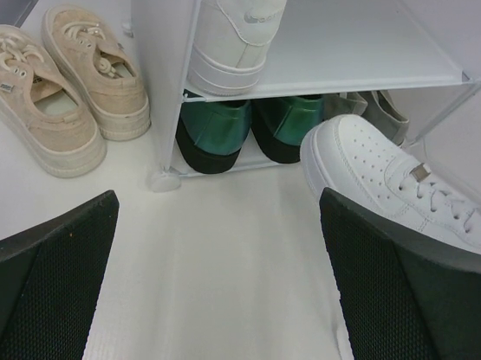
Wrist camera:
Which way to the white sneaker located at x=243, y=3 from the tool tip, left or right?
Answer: right
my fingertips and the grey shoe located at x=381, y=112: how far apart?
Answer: roughly 41.4 cm
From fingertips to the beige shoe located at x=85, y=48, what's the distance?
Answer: roughly 36.5 cm
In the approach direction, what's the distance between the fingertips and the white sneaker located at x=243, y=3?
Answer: roughly 16.7 cm
